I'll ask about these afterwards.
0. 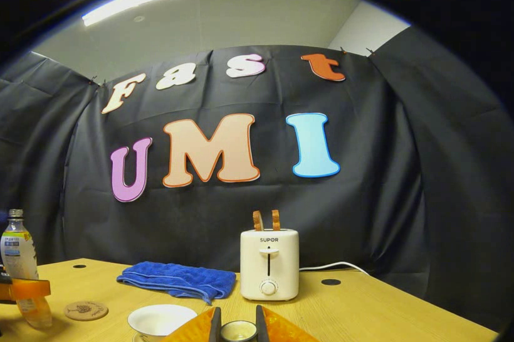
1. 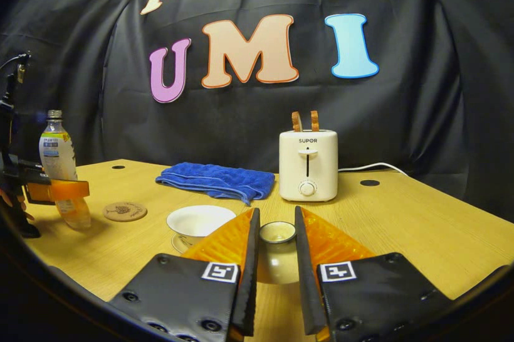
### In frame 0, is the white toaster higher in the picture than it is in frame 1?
no

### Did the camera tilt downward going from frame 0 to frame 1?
yes

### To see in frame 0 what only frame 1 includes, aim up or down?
down

